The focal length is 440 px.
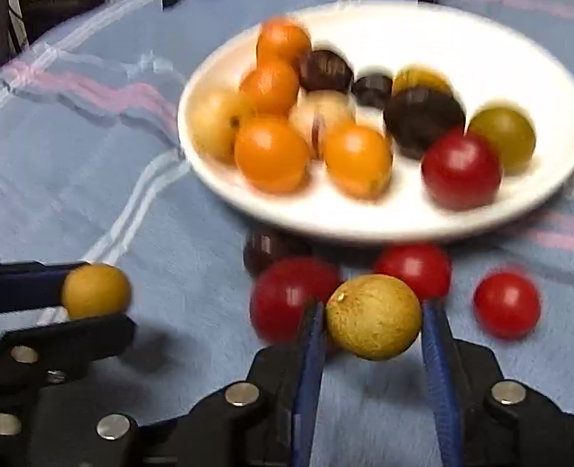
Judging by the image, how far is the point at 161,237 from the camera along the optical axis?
0.772ft

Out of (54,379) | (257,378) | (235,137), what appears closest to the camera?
(257,378)

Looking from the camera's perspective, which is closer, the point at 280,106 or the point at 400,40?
the point at 280,106

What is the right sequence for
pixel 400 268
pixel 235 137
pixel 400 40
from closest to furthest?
pixel 400 268 < pixel 235 137 < pixel 400 40

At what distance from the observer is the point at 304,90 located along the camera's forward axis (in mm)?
272

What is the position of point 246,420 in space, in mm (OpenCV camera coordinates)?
(-9, 36, 79)

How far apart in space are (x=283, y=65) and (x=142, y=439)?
22.7 centimetres

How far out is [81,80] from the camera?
38.5 centimetres

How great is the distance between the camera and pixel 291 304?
158 mm

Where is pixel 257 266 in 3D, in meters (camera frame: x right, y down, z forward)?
(-0.013, 0.014, 0.191)

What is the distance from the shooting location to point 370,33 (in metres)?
0.33

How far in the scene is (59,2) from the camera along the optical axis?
138.0cm

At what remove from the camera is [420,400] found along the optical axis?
0.513ft

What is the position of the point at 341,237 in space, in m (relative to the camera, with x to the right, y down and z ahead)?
(0.022, 0.002, 0.179)

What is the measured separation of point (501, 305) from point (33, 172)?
0.33 meters

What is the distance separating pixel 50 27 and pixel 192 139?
5.802 feet

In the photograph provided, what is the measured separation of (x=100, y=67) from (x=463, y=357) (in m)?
0.43

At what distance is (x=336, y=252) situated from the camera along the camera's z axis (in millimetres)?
211

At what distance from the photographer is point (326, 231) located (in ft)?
0.59

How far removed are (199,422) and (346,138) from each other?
164mm

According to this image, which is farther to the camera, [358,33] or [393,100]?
[358,33]

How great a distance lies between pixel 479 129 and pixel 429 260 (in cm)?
8.5

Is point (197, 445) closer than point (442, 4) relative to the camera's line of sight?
Yes
